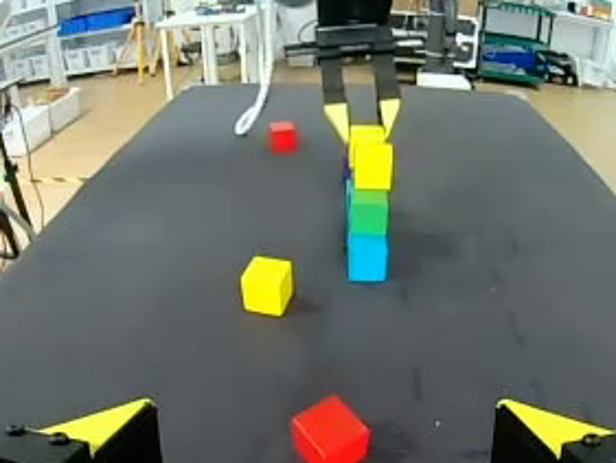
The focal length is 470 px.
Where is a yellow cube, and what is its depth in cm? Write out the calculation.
Position in the image: (268, 281)
Opposite edges: (267, 257), (267, 314)
Span in pixels = 314 - 257 = 57 px
Physical span: about 4.3 cm
Depth = focal length * physical span / span in pixels = 470 * 4.3 / 57 = 35.5 cm
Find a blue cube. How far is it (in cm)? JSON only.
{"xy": [364, 249], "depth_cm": 37.1}
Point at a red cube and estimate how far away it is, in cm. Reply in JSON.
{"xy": [332, 435], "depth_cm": 22.7}
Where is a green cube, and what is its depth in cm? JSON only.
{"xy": [364, 205], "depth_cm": 36.9}
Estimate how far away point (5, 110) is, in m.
1.344
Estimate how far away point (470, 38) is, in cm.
357.8
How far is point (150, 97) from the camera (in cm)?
335.3
